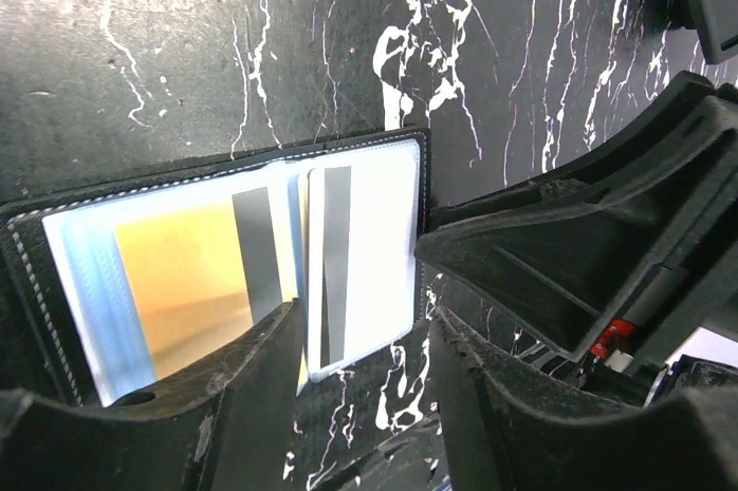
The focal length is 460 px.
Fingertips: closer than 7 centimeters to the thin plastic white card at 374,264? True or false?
true

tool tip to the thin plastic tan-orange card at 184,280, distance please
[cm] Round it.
6 centimeters

